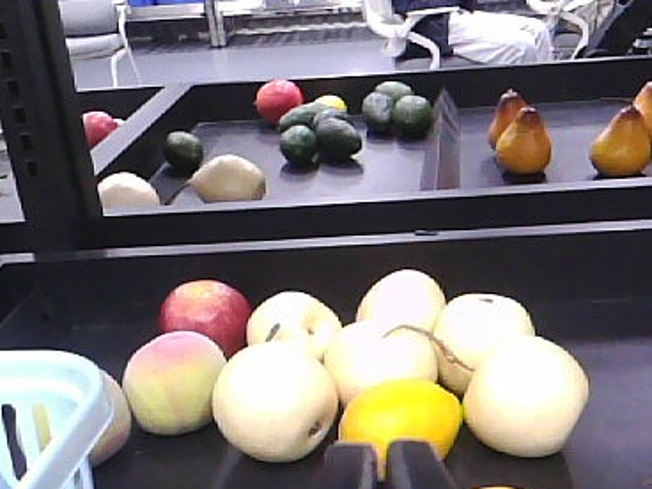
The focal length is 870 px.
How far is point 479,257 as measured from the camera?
79.9 cm

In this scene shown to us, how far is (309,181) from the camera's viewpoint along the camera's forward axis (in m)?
1.23

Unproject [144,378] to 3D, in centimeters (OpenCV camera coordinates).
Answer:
(-13.1, 9.7, 63.8)

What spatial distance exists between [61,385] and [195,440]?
0.714 ft

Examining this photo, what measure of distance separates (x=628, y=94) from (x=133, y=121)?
0.84 m

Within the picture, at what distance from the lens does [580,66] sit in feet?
4.99

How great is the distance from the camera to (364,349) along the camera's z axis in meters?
0.62

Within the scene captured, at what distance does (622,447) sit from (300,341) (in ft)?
0.80

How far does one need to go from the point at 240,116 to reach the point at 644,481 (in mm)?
1171

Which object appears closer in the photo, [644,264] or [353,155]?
[644,264]

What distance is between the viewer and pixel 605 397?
64.8cm

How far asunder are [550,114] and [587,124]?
0.312 feet

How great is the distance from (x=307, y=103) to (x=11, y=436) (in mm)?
1165

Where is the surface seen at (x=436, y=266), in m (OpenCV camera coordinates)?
(0.102, 0.021, 0.806)

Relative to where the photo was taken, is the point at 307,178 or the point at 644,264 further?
the point at 307,178

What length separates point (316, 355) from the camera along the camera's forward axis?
2.194 ft

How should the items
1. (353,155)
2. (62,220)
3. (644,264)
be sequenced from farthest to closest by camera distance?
(353,155)
(62,220)
(644,264)

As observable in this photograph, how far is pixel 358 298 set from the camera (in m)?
0.82

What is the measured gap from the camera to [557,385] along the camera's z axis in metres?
0.56

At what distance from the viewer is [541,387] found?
21.91 inches

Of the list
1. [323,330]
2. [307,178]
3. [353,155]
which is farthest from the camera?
[353,155]

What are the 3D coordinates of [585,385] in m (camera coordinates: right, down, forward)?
(0.173, 0.094, 0.573)
